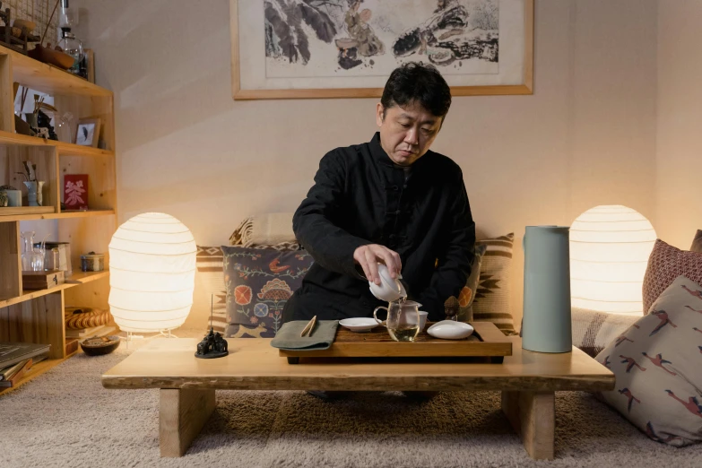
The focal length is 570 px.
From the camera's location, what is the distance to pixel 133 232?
2.79 m

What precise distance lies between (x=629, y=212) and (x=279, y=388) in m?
2.08

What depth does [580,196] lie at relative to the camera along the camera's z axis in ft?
10.4

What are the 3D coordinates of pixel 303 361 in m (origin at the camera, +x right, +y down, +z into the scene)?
(-0.13, 0.34, 1.53)

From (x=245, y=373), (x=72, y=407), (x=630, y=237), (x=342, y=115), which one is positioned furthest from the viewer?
(x=342, y=115)

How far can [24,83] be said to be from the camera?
287cm

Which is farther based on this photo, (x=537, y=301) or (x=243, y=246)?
(x=243, y=246)

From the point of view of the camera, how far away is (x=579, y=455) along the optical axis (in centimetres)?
158

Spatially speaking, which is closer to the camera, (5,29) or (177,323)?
(5,29)

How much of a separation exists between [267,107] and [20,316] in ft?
5.36

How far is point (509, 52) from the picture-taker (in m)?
3.09

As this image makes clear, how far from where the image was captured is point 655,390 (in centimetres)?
166

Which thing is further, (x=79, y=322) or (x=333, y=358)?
(x=79, y=322)

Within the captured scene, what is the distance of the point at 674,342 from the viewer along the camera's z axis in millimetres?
1726

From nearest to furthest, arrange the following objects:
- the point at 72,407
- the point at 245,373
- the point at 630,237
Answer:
the point at 245,373 → the point at 72,407 → the point at 630,237

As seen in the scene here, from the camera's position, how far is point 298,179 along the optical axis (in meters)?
3.21

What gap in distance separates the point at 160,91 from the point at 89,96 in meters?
0.40

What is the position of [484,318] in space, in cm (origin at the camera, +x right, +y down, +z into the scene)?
(67, 42, 285)

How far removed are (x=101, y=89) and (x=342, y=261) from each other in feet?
7.04

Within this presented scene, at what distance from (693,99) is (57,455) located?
3025mm

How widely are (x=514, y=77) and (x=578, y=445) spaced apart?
208 centimetres

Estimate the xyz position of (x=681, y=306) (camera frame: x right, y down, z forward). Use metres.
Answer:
(1.05, 0.23, 1.81)

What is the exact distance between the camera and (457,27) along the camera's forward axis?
122 inches
